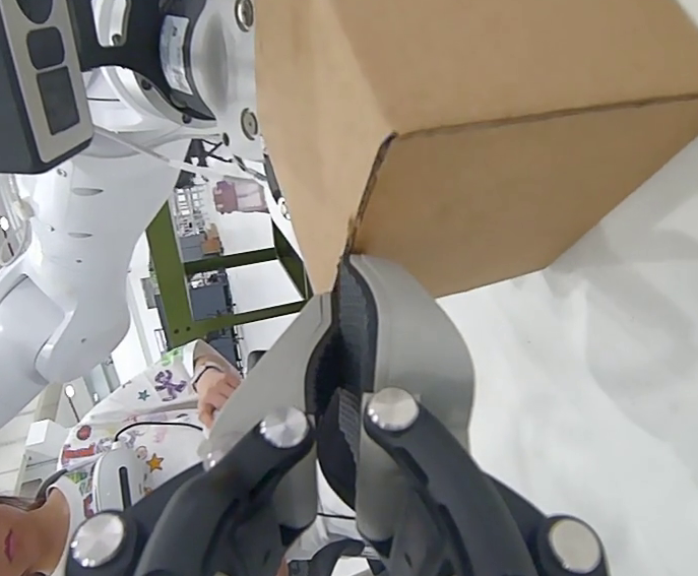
From the camera's viewpoint, the farther of the spot at pixel 118,33 and the spot at pixel 624,194 is the spot at pixel 118,33.
Out of the spot at pixel 422,141 and the spot at pixel 680,495, the one further from the camera is the spot at pixel 680,495.
The distance from the spot at pixel 624,194 to the spot at pixel 449,51 is 2.7 in.
The vector from the spot at pixel 345,116 to the spot at pixel 118,33 has a length of 5.6 in.
Relative to the camera, the spot at pixel 345,116 sits at a depth of 3.4 in.
The depth of the spot at pixel 491,83 is 3.1 in.
By my estimate, the spot at pixel 449,51 is 3.1 in from the camera.
